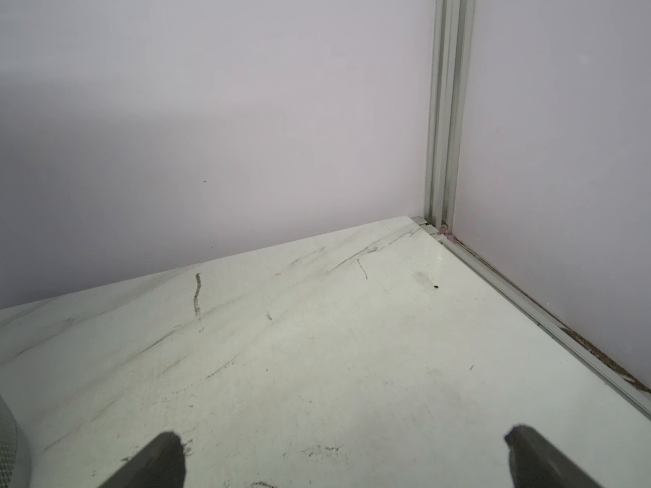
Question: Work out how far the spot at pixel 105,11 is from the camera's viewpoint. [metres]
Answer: 0.314

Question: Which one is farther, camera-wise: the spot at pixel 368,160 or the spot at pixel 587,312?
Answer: spot at pixel 368,160

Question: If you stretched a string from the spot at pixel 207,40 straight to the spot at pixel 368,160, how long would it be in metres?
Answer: 0.217

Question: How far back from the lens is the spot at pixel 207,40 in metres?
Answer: 0.343

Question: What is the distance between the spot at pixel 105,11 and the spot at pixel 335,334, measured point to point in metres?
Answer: 0.332

